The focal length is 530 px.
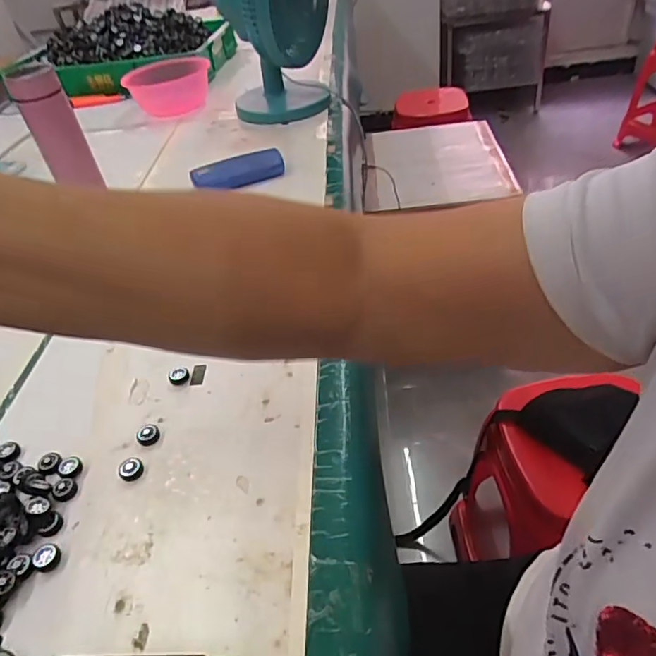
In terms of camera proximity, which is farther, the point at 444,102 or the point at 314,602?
the point at 444,102

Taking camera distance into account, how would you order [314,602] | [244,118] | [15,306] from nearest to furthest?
[15,306], [314,602], [244,118]

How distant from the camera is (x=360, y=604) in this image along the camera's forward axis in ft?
1.20

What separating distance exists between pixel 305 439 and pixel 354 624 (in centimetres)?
15.5

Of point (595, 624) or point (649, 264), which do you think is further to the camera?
point (595, 624)

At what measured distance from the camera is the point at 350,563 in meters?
0.39

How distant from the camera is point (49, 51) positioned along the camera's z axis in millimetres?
1325

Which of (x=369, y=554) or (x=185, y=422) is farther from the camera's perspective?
(x=185, y=422)

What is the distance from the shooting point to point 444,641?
0.62m

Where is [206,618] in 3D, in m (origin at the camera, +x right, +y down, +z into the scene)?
(-0.084, 0.200, 0.367)

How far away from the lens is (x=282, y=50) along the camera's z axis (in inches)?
39.73

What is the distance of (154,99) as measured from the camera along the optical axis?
1152 millimetres

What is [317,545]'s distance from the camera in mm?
397

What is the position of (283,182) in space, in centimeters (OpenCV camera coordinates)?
(-7.1, -23.5, 86.0)

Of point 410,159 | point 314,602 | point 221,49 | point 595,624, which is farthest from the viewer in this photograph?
point 410,159

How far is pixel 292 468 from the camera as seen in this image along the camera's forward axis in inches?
17.77

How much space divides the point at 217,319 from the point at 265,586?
226 mm

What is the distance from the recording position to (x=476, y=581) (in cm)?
58.8

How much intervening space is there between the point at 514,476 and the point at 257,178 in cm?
63.9

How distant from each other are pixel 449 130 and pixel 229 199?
1.59m

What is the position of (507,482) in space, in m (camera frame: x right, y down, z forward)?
(0.302, 0.261, 0.898)

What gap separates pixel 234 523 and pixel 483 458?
0.64m

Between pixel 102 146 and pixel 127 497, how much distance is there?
0.92 meters
